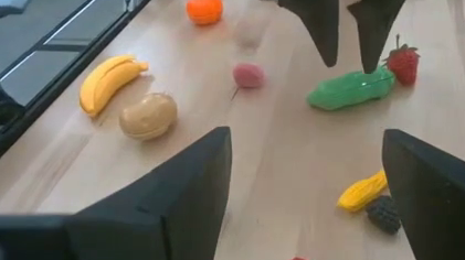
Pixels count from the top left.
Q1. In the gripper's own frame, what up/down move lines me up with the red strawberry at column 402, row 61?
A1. Down 41 millimeters

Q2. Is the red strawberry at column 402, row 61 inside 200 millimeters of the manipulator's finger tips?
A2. No

